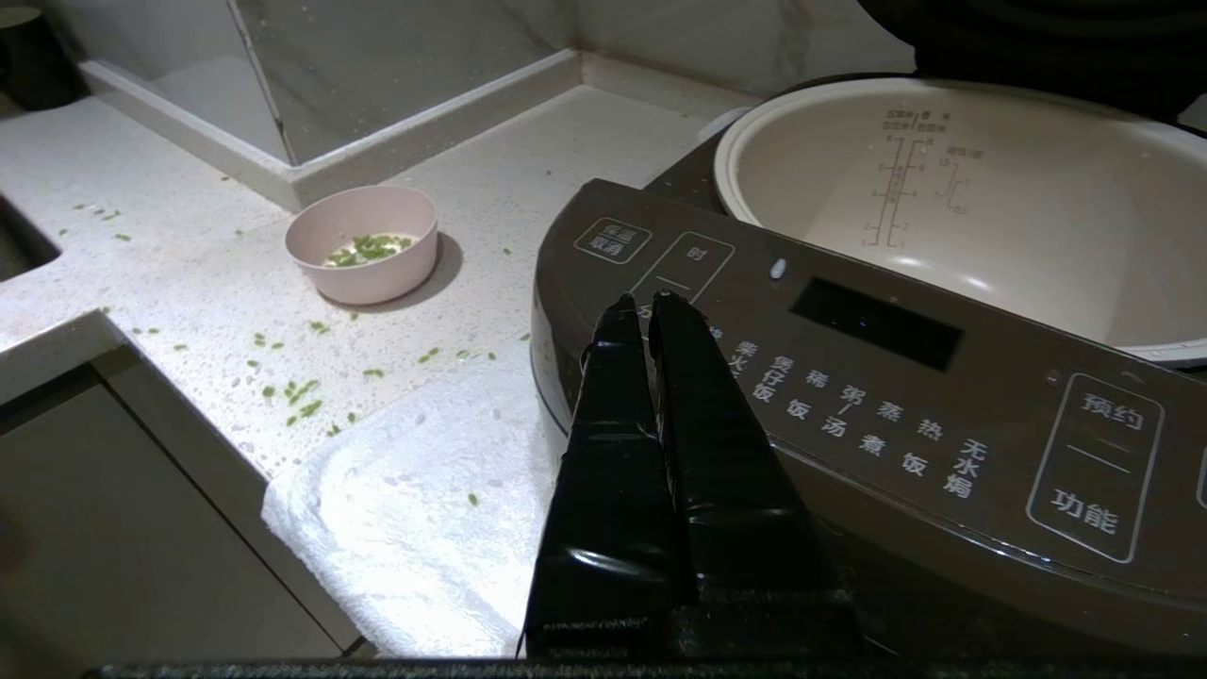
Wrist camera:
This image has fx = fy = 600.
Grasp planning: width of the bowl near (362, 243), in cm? approx. 12.0 cm
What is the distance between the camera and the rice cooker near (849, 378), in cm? approx. 15.2 cm
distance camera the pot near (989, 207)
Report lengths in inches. approx. 14.7 in
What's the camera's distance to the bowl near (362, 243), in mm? approx. 532 mm
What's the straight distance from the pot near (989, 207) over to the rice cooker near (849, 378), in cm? approx. 30.1 cm
